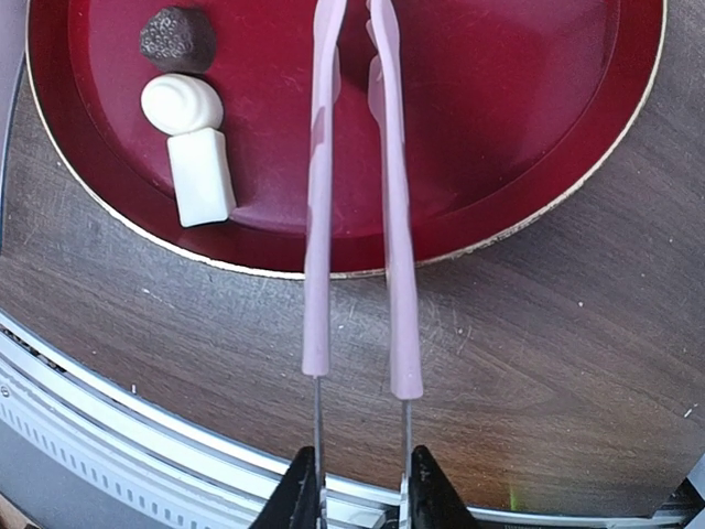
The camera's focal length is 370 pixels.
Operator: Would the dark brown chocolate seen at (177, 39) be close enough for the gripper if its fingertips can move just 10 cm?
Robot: No
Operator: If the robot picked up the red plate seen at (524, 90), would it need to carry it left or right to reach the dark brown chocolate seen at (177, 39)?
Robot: Left
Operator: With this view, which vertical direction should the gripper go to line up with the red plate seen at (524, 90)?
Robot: Up
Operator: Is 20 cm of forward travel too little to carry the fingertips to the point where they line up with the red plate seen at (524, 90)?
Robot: No
